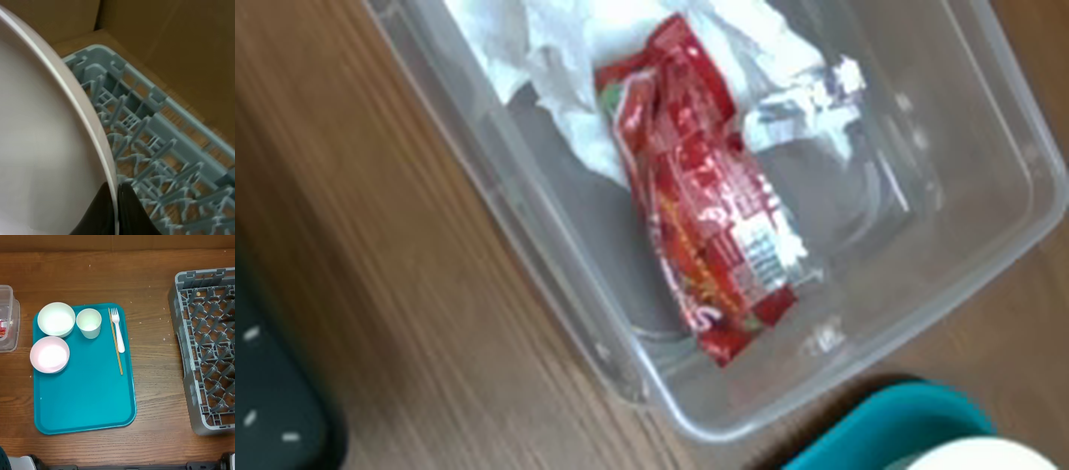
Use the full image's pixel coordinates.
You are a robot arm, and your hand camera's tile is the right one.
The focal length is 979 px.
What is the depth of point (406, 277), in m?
0.406
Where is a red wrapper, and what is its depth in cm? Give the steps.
Location: (704, 185)
Edges: (637, 51), (762, 325)
Size in pixels = sqrt((762 - 637)^2 + (325 - 51)^2) = 301 px
Real size: about 12.5 cm
Depth = focal length * real size / size in pixels = 979 * 12.5 / 301 = 40.7 cm
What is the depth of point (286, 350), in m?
0.388
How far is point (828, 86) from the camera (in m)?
0.396
